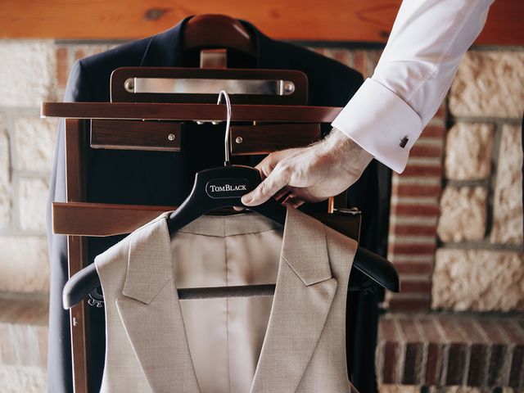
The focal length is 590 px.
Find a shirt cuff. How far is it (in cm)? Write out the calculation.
Location: (381, 124)
Endpoints: (354, 95), (408, 155)
Span in pixels = √((408 − 354)² + (155 − 95)²) = 81 px
Physical span ≈ 10.6 cm
Distance from the camera = focal length × physical span ÷ span in pixels = 590 × 10.6 ÷ 81 = 77.2 cm
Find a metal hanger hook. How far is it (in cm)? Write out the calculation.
Location: (228, 125)
Endpoints: (224, 90), (228, 165)
Span in pixels = √((228 − 224)² + (165 − 90)²) = 75 px
Physical span ≈ 9.9 cm
Distance from the camera = focal length × physical span ÷ span in pixels = 590 × 9.9 ÷ 75 = 77.9 cm
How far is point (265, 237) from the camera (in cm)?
79.3
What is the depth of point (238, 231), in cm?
78.8
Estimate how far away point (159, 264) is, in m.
0.73
